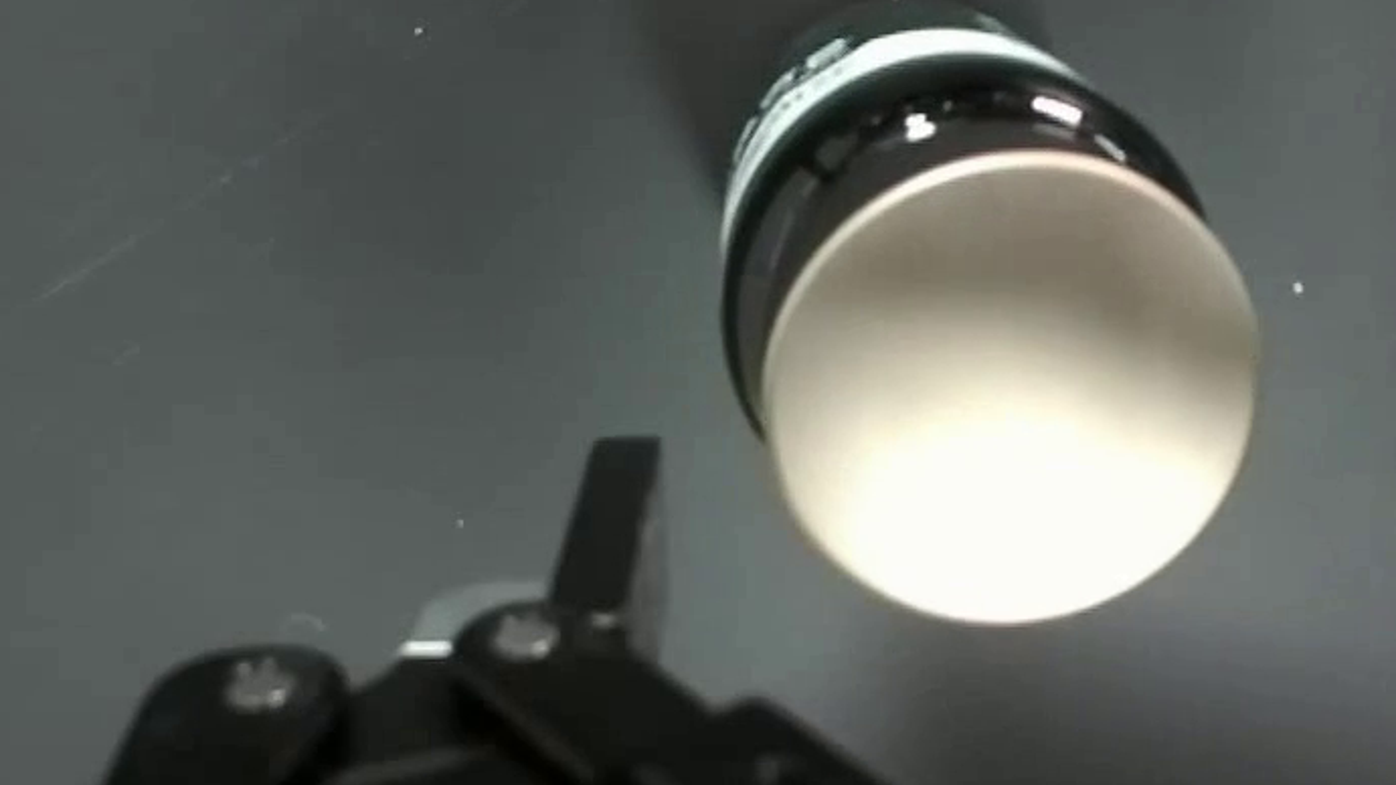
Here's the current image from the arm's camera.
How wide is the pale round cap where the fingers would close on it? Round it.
2 in.
